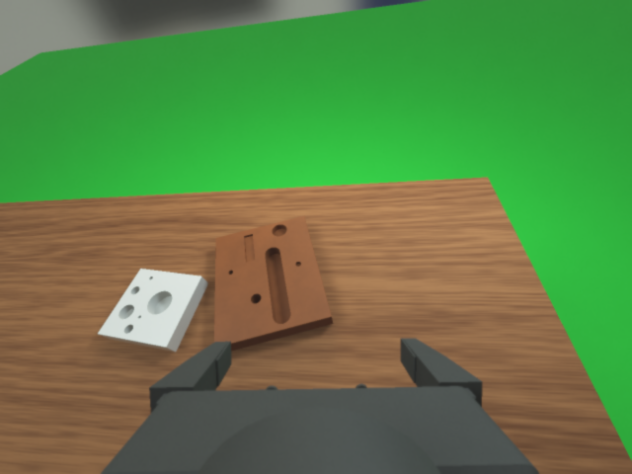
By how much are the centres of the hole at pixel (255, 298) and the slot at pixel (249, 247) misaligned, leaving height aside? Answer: 9.6cm
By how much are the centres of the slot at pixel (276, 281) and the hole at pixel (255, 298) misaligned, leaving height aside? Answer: 3.8cm
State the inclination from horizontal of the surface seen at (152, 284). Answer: 1 deg
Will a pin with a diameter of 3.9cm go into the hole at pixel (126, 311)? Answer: no
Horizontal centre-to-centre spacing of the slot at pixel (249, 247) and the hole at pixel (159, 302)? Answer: 15.6cm
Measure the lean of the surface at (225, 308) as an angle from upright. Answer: 90 deg
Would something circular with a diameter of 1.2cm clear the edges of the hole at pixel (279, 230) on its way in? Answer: yes
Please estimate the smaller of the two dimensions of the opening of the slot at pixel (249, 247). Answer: 1.5cm
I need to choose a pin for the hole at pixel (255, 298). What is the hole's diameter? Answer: 1.6cm
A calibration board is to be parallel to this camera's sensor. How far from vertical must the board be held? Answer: 52 deg
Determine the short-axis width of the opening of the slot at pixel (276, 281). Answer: 2.5cm
